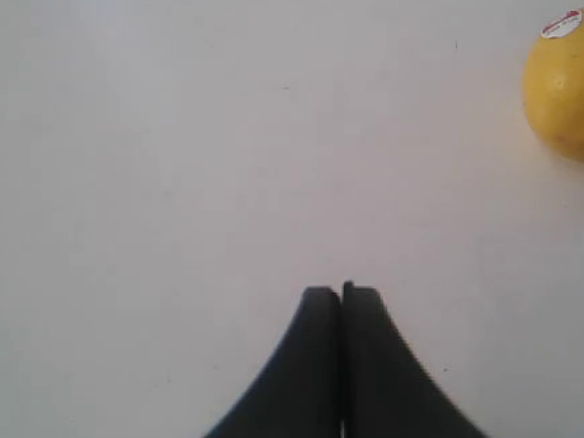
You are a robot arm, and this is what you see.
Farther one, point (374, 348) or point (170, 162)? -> point (170, 162)
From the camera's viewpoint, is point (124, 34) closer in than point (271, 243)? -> nope
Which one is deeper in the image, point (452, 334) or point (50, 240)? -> point (50, 240)
